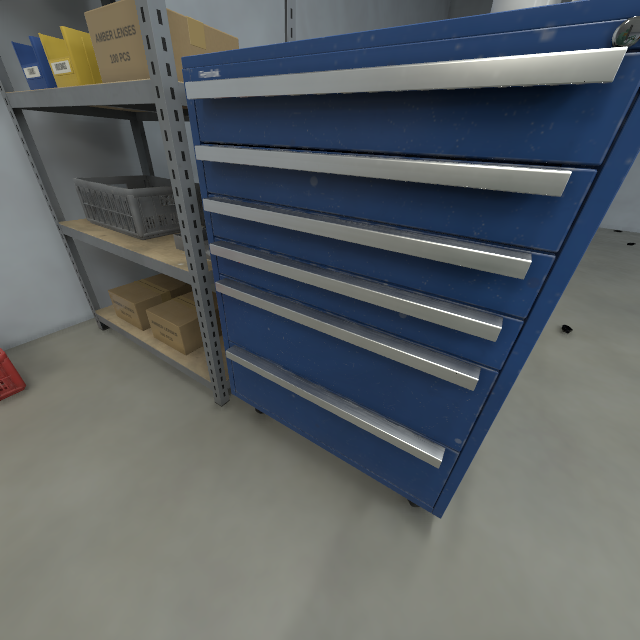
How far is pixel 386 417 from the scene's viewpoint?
0.617m

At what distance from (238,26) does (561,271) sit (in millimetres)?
2301

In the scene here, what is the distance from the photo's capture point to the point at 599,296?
2.118 m

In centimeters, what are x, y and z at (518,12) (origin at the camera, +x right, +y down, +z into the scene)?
(19.8, -30.6, 28.4)

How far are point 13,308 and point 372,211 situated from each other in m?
1.645

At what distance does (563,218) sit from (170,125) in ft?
2.396

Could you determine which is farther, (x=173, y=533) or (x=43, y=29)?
(x=43, y=29)

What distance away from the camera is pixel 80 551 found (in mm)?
674

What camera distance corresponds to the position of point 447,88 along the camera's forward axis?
1.022ft

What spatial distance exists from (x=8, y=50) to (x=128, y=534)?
1.667 m

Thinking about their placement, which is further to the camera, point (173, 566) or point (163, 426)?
point (163, 426)

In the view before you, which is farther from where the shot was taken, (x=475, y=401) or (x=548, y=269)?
(x=475, y=401)

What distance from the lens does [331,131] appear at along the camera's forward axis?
42.8cm

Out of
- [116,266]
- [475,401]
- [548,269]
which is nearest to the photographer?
[548,269]

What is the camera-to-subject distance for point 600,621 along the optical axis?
61.5cm

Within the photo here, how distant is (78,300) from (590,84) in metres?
1.901

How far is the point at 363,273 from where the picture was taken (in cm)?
49.9

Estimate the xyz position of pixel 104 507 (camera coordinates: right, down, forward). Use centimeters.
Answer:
(-57.0, 49.6, 75.6)

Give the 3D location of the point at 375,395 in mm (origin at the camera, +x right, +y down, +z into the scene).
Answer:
(118, 160, 605)

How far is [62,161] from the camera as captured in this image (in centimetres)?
123.9

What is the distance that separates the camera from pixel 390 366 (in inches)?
21.72

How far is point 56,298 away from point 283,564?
1530mm

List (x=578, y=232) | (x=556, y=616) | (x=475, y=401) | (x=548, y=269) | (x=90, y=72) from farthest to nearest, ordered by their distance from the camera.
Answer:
1. (x=90, y=72)
2. (x=556, y=616)
3. (x=475, y=401)
4. (x=548, y=269)
5. (x=578, y=232)
